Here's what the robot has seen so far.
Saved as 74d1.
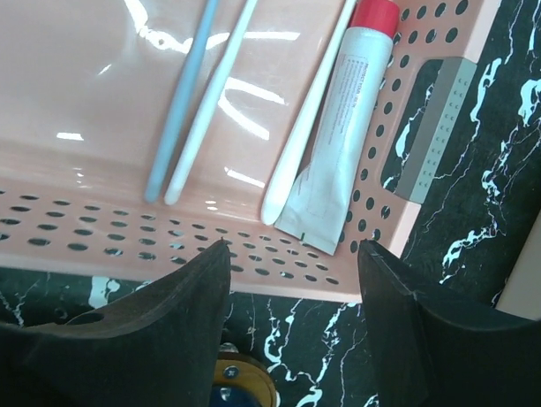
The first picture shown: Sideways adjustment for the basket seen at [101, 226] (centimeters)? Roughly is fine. 9 cm to the left
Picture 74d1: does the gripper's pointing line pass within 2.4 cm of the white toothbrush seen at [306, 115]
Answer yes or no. No
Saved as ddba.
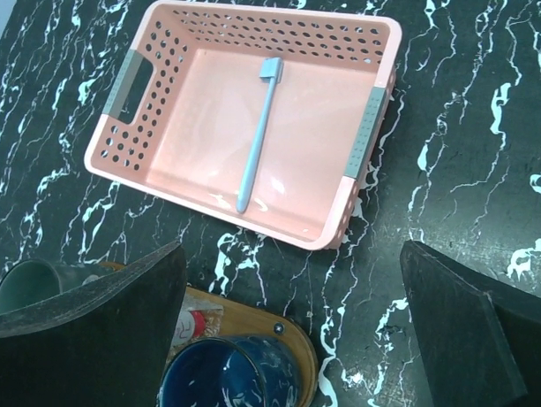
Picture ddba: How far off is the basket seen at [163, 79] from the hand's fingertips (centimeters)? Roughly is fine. About 39 cm
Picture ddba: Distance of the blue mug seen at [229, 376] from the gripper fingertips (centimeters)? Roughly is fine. About 24 cm
